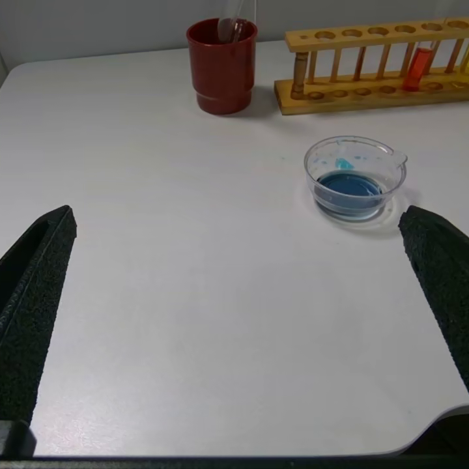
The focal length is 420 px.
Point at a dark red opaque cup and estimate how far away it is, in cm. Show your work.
Position in the image: (222, 60)
Edge pixels: (191, 64), (253, 68)
Apparent span = √((253 - 191)² + (68 - 64)²) = 62 px
True span ≈ 7.3 cm
Distance from the camera = focal length · true span / apparent span = 420 · 7.3 / 62 = 49.5 cm
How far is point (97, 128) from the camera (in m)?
0.52
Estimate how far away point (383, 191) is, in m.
0.40
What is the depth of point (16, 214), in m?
0.43
